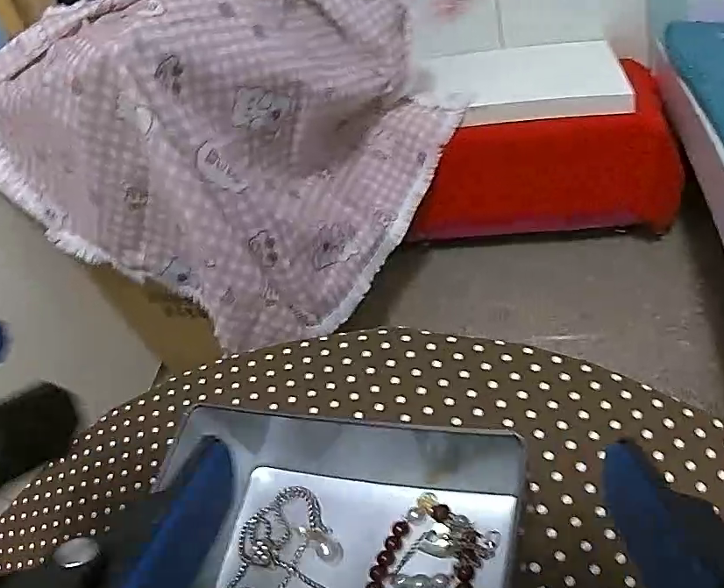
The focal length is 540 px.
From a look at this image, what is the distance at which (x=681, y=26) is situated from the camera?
3.275 feet

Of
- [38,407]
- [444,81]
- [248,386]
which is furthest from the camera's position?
[444,81]

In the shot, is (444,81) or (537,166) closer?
(537,166)

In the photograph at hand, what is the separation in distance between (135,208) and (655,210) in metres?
1.062

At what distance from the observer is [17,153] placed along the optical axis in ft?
2.561

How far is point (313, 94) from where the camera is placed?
34.93 inches

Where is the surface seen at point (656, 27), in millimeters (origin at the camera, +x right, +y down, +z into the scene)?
(692, -653, 1050)

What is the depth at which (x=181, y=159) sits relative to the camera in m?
0.699

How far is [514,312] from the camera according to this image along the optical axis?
1158 millimetres

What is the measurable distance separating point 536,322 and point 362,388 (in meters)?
0.915

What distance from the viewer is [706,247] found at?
110.1 cm

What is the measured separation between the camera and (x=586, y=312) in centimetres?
110.0

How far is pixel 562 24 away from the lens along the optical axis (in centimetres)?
114.5

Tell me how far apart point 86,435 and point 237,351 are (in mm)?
564

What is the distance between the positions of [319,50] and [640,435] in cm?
88.1

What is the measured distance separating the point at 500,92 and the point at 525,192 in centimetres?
22.6

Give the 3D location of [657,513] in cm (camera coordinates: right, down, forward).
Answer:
(5.2, 4.0, 8.0)

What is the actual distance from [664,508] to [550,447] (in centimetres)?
16.0

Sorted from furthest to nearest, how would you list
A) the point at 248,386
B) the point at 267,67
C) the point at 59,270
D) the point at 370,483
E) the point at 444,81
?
the point at 444,81 → the point at 59,270 → the point at 267,67 → the point at 248,386 → the point at 370,483

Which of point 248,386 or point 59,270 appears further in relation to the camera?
point 59,270

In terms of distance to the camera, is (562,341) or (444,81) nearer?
(562,341)

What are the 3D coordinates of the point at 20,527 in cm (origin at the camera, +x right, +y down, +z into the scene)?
(-23.5, 15.4, 28.7)

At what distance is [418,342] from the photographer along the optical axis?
0.295 metres
